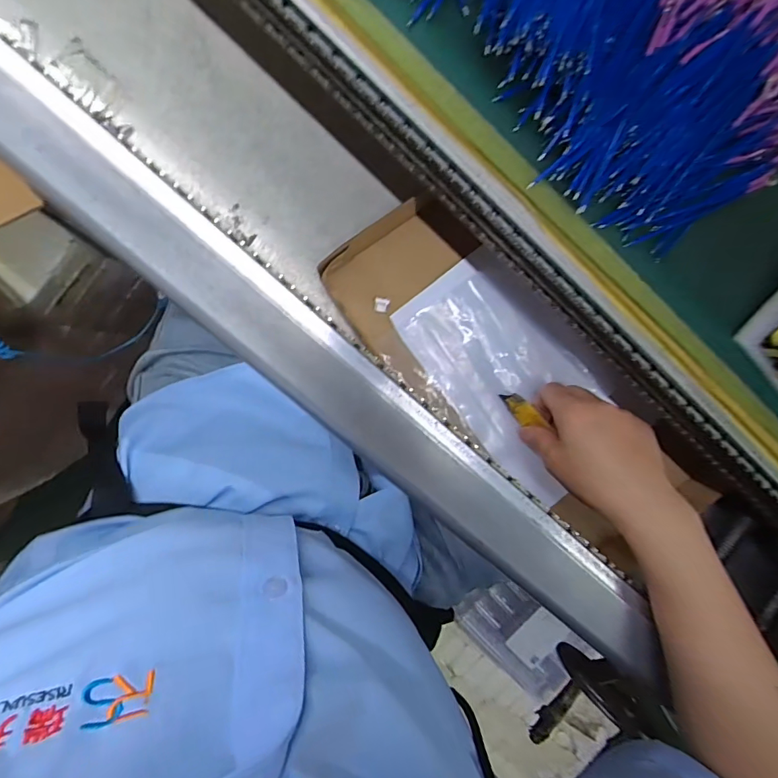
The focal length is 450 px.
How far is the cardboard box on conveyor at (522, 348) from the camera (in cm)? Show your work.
Edge pixels: (319, 267), (639, 576)
Physical size: about 38.9 cm
Size in the image = sqrt((639 - 319)^2 + (576 - 267)^2) = 445 px
Depth = focal length * physical size / size in the image = 450 * 38.9 / 445 = 39.3 cm
